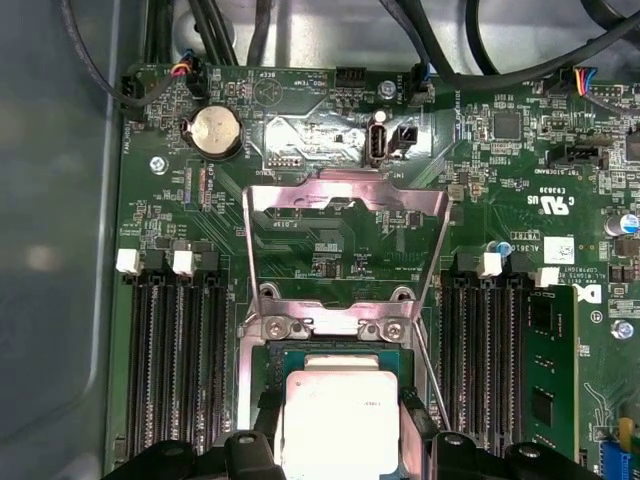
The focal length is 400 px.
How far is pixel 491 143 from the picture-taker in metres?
0.17

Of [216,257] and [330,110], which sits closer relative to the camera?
[216,257]

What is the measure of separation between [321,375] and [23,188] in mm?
114

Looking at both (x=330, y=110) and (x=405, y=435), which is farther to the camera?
(x=330, y=110)

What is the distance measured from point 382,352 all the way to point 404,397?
0.060 ft

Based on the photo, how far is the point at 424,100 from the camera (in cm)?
16.8

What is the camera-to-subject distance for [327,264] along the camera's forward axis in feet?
0.54

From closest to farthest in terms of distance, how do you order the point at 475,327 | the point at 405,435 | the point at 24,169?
1. the point at 24,169
2. the point at 405,435
3. the point at 475,327

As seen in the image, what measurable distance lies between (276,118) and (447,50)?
0.09 m

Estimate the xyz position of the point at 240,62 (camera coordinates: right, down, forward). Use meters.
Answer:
(-0.036, -0.085, 0.184)

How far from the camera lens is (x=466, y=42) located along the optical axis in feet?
0.60

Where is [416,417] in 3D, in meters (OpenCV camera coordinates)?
(0.033, 0.057, 0.131)

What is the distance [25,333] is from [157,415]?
0.06 m

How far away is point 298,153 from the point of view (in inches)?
6.54

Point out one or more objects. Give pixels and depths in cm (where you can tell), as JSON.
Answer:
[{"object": "silver-grey cpu", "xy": [340, 415], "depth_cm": 14.8}, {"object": "cpu cover", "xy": [345, 190]}]

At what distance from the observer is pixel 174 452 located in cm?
9.8

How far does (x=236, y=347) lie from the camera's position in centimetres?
15.9

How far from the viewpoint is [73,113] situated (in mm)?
135
